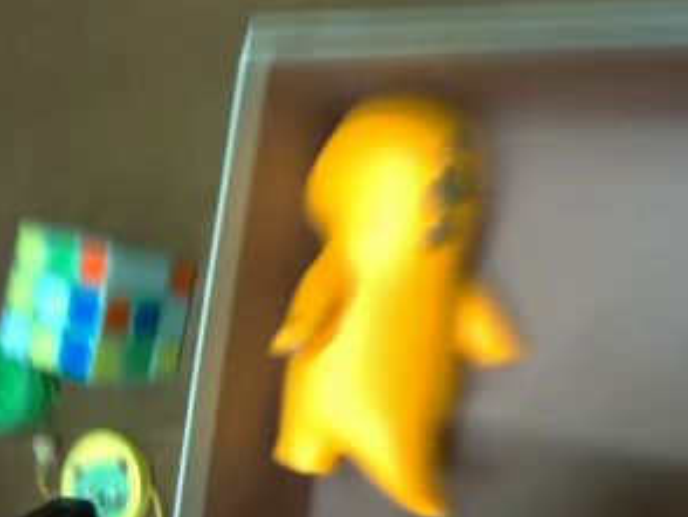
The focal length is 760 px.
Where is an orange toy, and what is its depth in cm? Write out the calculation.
Position in the image: (394, 314)
Edge pixels: (368, 475), (448, 107)
Size in the image = √((448 - 368)² + (475 - 107)²) = 377 px
True size ≈ 13.4 cm
Depth = focal length × true size / size in the image = 760 × 13.4 / 377 = 27.0 cm
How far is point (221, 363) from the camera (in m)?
0.253
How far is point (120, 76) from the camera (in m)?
0.399
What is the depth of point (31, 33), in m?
0.429
